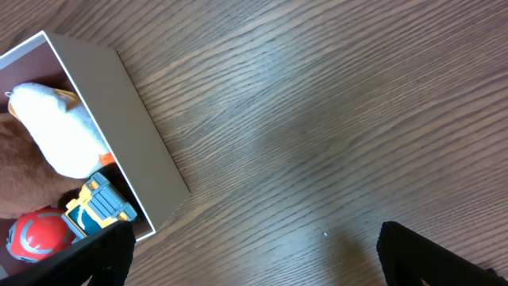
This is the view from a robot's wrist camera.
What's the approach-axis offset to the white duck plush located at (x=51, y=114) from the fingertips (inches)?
Looks like 6.2 in.
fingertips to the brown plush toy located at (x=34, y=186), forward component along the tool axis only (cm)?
The brown plush toy located at (x=34, y=186) is 15.1 cm ahead.
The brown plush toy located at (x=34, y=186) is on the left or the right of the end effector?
The brown plush toy located at (x=34, y=186)? left.
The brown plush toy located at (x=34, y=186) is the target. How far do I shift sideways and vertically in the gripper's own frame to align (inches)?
Aligning the claw with the brown plush toy located at (x=34, y=186) in gripper coordinates takes 9.0 in to the left and 3.3 in down.
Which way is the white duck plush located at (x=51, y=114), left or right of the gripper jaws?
Going by the photo, left.
